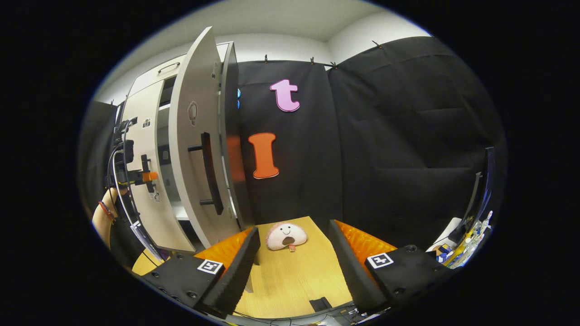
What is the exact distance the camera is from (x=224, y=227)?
30.5 centimetres

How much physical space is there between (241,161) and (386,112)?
90.8 centimetres

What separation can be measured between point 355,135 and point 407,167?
44.8 cm

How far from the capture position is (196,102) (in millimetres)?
214

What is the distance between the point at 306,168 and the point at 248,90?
2.342ft

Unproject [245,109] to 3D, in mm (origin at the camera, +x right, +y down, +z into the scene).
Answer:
(-282, -406, 811)

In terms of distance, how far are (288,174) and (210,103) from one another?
2.344ft

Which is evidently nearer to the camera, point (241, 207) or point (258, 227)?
point (241, 207)

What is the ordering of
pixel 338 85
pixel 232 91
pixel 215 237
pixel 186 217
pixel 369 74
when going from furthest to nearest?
pixel 338 85 → pixel 369 74 → pixel 232 91 → pixel 186 217 → pixel 215 237

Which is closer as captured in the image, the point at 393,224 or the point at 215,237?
the point at 215,237

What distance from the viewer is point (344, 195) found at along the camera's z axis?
3.515 feet

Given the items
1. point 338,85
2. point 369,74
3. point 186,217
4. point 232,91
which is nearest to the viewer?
point 186,217

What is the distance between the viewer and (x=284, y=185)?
949mm

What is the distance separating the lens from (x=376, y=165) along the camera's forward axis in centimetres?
83.2

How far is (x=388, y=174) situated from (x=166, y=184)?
131.6 cm

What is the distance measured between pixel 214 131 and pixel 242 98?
1.937 feet

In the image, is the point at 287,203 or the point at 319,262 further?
the point at 287,203

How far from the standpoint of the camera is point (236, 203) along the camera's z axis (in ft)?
1.408

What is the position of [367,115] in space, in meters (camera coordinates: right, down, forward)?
(0.518, -0.390, 0.824)

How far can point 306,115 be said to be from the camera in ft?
3.065

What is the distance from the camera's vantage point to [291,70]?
863 millimetres

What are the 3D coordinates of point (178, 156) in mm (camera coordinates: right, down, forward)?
(-159, -15, 159)

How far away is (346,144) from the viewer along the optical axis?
3.298 ft
